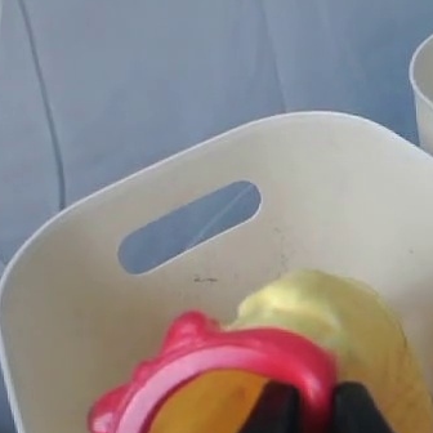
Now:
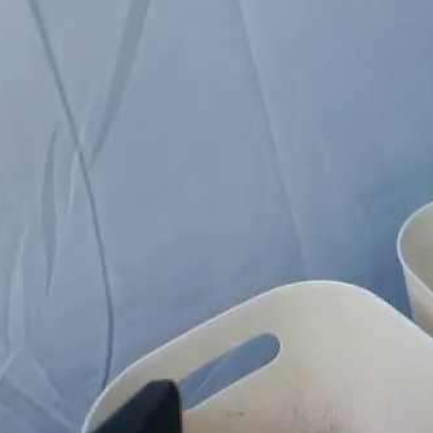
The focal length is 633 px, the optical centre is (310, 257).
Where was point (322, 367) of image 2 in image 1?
[312, 227]
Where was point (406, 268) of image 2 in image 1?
[421, 97]
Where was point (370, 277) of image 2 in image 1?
hidden
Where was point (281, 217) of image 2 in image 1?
[264, 63]
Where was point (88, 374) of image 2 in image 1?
hidden
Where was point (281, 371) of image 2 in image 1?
[261, 230]
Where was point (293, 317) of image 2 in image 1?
[276, 160]
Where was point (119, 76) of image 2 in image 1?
out of view
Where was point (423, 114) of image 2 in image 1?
out of view
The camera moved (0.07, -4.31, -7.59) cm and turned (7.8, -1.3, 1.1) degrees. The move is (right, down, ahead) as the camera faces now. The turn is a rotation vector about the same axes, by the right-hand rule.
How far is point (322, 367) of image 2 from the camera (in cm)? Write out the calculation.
In image 1: (312, 227)
Lens distortion: small
Corrected for the turn = (312, 227) rotated by (-7.8, 1.3, -1.1) degrees = (327, 313)
Parallax in y = 313 − 367 = -54 px
Pixels from centre = 313 − 257 = 56 px
Depth = (focal length × move down − pixels from centre × move ahead) ÷ parallax = (633 × (-4.31) − 56 × (-7.59)) ÷ (-54) = (-2728.23 − (-425.04)) ÷ (-54) = -2303.19 ÷ (-54) = 42.7 cm
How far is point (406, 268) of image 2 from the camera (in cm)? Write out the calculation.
In image 1: (421, 97)
Lens distortion: small
Corrected for the turn = (421, 97) rotated by (-7.8, 1.3, -1.1) degrees = (431, 184)
Parallax in y = 184 − 268 = -84 px
Pixels from centre = 184 − 257 = -73 px
Depth = (focal length × move down − pixels from centre × move ahead) ÷ parallax = (633 × (-4.31) − (-73) × (-7.59)) ÷ (-84) = (-2728.23 − 554.07) ÷ (-84) = -3282.3 ÷ (-84) = 39.1 cm
